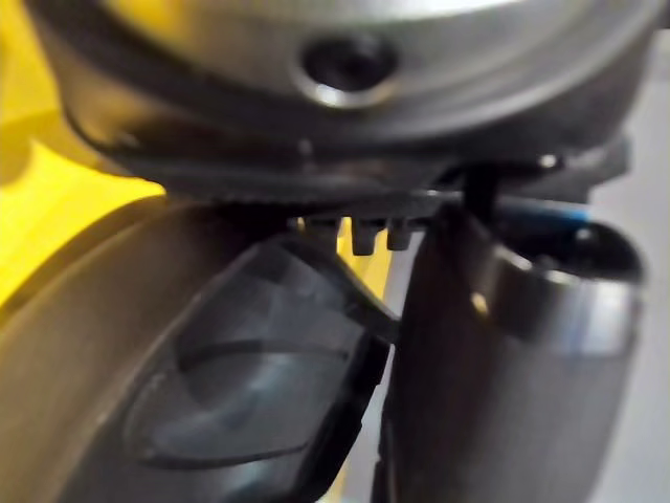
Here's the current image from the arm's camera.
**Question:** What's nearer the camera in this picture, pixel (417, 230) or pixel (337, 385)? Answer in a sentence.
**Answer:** That's pixel (417, 230).

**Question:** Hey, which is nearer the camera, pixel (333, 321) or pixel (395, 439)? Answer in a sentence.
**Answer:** I'd say pixel (395, 439).

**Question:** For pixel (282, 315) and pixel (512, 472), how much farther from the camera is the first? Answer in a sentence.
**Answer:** The gap is 0.092 metres.

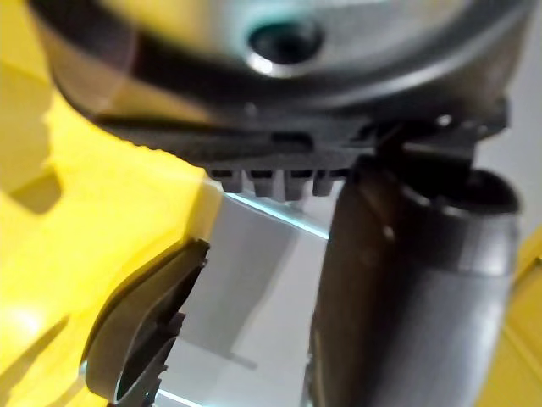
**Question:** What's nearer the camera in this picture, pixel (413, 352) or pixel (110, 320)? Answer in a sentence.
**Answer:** That's pixel (413, 352).

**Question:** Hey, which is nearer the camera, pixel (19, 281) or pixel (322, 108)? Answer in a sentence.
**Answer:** I'd say pixel (322, 108).

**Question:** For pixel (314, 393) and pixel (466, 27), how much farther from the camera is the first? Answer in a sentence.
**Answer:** The gap is 0.038 metres.

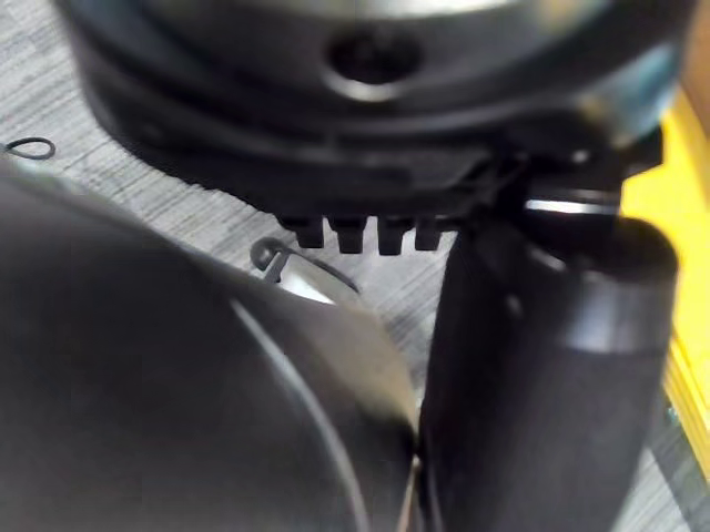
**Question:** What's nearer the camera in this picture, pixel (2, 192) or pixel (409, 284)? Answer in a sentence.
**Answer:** That's pixel (2, 192).

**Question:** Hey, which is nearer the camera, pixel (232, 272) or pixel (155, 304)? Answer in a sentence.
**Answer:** I'd say pixel (155, 304).

